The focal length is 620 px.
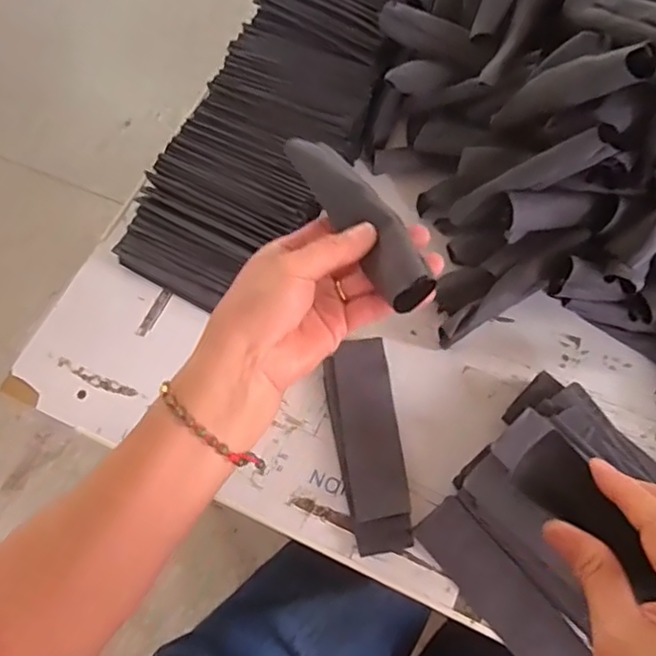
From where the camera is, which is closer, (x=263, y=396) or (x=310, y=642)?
(x=263, y=396)

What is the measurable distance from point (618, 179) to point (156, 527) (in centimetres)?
41.7

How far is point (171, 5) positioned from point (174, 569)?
1796mm

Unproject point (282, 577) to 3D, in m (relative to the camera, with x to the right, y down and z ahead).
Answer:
(-0.041, 0.223, 0.550)

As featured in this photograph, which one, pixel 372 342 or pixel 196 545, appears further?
pixel 196 545

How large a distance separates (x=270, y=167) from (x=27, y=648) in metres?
0.423

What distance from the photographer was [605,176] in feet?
1.580

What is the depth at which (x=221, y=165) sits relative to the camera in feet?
1.904

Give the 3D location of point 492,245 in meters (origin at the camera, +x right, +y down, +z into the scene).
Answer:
(0.150, -0.075, 0.559)

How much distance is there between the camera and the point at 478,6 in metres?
0.556

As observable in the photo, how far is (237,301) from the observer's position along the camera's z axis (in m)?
0.352

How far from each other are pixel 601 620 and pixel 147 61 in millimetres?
2026

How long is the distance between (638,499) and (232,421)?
0.682ft

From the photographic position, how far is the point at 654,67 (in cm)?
40.2

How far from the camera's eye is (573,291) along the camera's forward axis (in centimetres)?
48.8

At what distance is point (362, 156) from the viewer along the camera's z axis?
62.3 cm

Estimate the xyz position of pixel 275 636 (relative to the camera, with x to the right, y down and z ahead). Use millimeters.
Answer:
(-43, 253, 504)

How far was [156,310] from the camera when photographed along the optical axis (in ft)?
1.878

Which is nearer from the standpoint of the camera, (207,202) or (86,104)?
(207,202)

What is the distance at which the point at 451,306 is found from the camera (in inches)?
21.41

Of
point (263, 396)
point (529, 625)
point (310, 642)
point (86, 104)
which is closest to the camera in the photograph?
point (263, 396)

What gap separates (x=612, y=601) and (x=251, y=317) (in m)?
0.228

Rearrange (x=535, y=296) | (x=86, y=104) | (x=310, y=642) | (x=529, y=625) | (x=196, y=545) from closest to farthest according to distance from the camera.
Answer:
(x=529, y=625)
(x=310, y=642)
(x=535, y=296)
(x=196, y=545)
(x=86, y=104)
